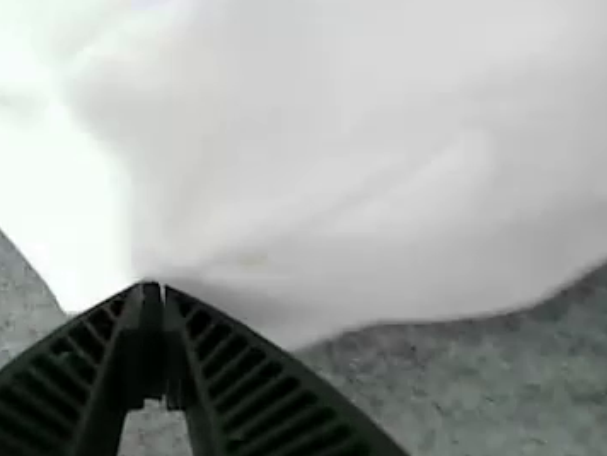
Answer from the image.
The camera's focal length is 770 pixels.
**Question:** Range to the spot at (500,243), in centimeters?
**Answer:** 17.6 cm

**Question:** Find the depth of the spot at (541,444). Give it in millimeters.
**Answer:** 234 mm

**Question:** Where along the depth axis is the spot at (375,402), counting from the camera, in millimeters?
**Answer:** 216 mm

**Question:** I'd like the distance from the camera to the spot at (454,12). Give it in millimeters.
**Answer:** 152 mm

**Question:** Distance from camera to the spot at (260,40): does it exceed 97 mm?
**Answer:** yes

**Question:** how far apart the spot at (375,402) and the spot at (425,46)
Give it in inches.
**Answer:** 4.1 in

